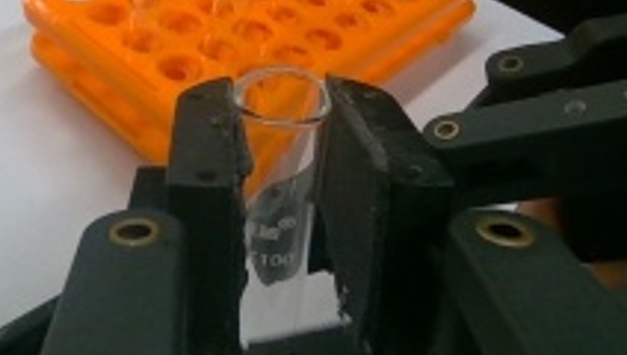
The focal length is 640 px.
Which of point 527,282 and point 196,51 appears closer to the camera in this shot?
point 527,282

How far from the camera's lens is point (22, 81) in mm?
284

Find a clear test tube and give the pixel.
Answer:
(276, 214)

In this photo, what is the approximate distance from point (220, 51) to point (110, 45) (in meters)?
0.045

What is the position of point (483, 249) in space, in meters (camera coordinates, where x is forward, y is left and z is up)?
(0.075, -0.018, -0.008)

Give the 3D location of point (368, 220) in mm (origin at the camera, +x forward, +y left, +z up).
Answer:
(85, -7, -5)

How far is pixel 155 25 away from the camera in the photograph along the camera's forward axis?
0.256 metres

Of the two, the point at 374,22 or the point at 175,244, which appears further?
the point at 374,22

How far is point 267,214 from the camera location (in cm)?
10.3

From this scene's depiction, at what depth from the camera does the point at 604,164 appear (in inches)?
5.15

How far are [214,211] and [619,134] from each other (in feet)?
0.271

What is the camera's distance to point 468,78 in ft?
1.219

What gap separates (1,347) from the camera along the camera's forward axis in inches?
2.67

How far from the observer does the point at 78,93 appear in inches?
10.44

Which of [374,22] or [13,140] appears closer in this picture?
[13,140]

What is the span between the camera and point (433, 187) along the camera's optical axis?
8.0 centimetres

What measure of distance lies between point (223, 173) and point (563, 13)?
1.042 metres

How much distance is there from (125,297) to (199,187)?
0.79 inches
